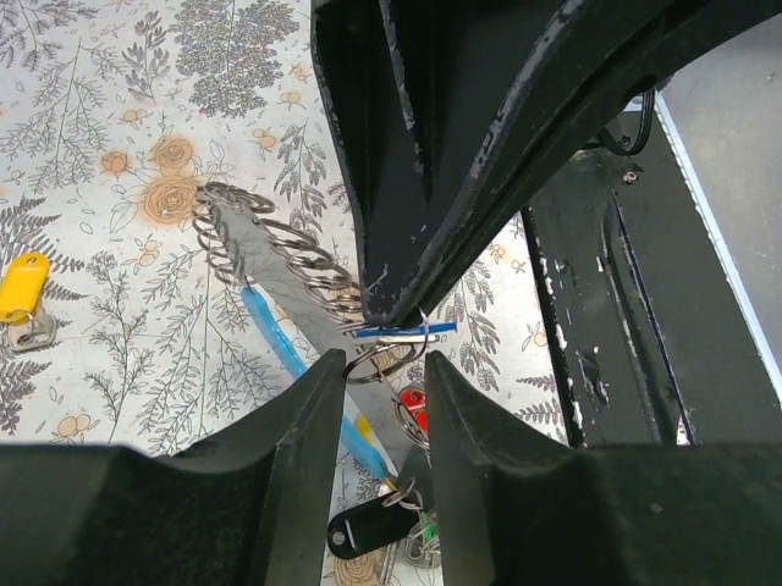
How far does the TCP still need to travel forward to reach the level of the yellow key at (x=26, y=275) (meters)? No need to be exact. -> 0.11 meters
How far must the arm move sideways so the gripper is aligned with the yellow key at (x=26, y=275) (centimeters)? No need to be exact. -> Left: 22 centimeters
